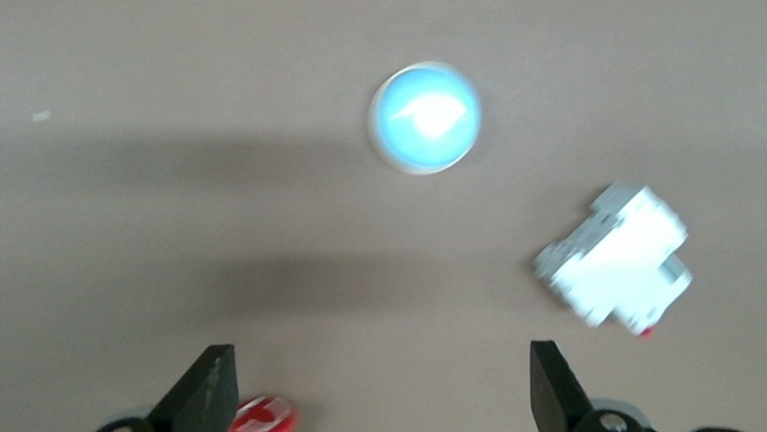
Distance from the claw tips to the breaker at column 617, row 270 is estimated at 18 cm.
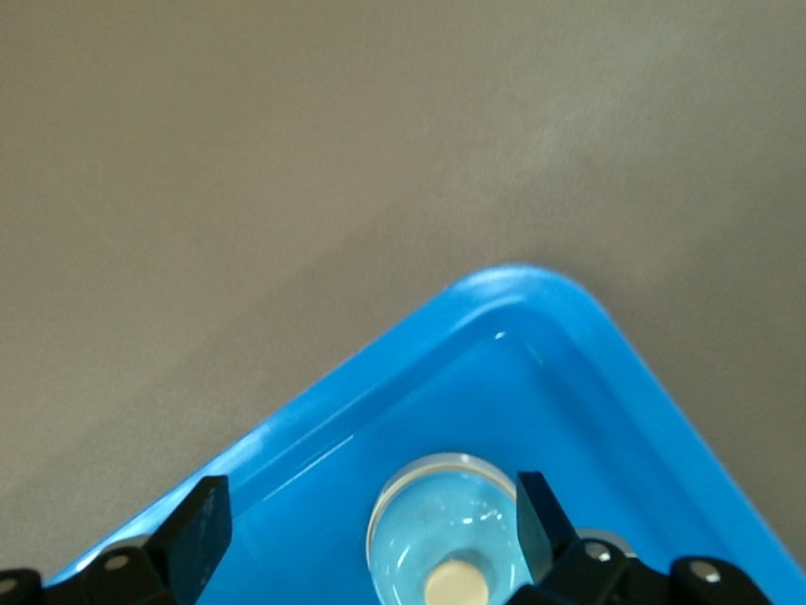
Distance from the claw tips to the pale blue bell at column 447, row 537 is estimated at 3 cm.
